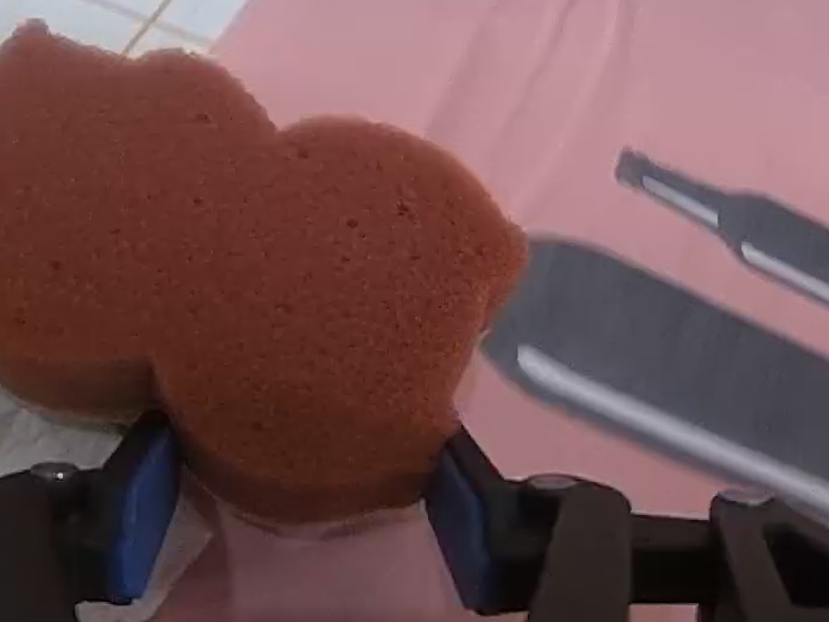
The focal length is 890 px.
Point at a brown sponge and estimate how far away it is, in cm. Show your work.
Location: (118, 223)
Edge pixels: (113, 416), (264, 113)
Span in the image = sqrt((264 - 113)^2 + (416 - 113)^2) = 339 px
Real span ≈ 5.7 cm
Distance from the camera = focal length * real span / span in the image = 890 * 5.7 / 339 = 15.0 cm
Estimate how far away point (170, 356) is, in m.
0.13
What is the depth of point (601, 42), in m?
0.25
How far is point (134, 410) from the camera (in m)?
0.14
